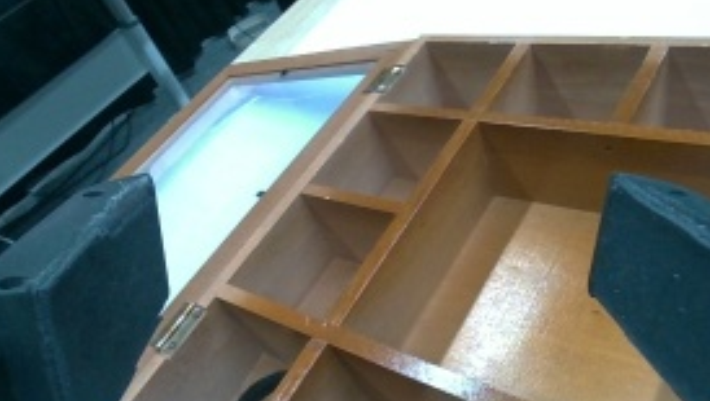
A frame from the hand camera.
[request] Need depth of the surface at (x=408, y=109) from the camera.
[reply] 293 millimetres.
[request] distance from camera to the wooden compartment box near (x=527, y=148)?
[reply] 261 millimetres.
